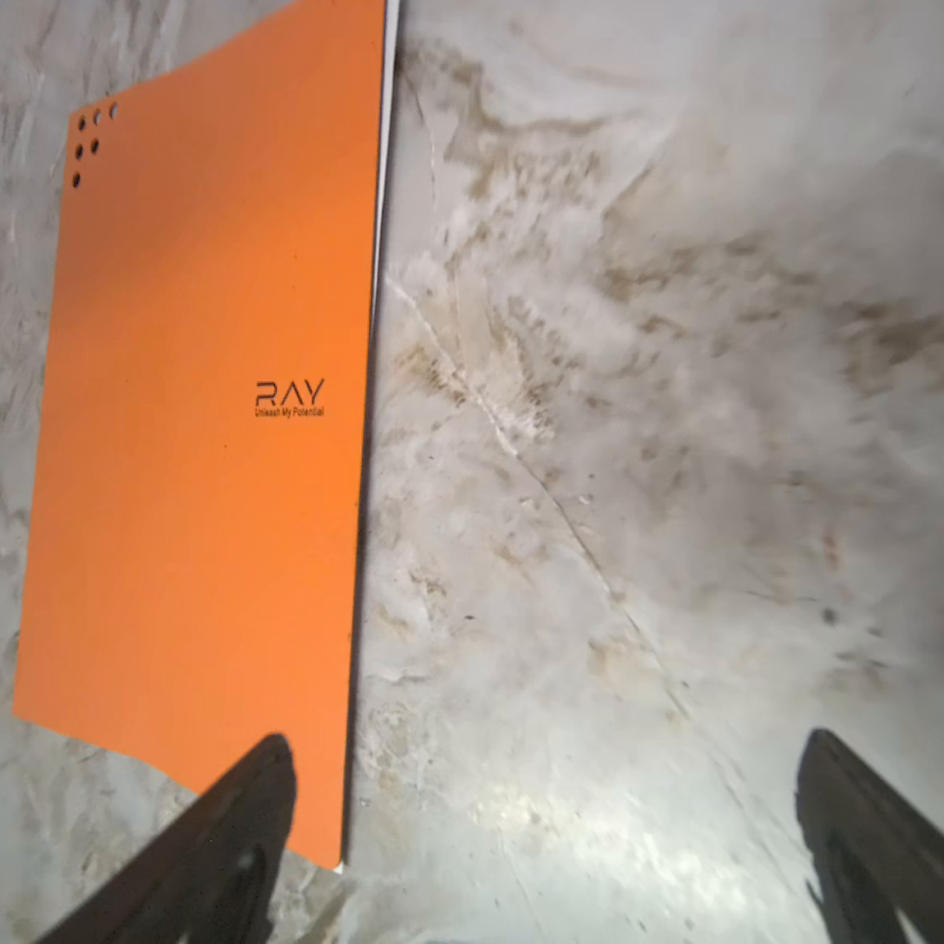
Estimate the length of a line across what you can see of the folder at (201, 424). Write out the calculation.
Actual span: about 31.2 cm
Edges: (180, 783), (224, 44)
Span in the image = sqrt((224 - 180)^2 + (783 - 44)^2) = 740 px
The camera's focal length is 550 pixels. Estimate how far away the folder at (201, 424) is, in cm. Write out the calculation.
Depth = focal length * actual span / span in the image = 550 * 31.2 / 740 = 23.2 cm
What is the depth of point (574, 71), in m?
0.164
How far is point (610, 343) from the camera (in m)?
0.153
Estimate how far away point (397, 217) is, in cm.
19.8
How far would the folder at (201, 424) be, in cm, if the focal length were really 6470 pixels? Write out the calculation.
Depth = focal length * actual span / span in the image = 6470 * 31.2 / 740 = 272.8 cm
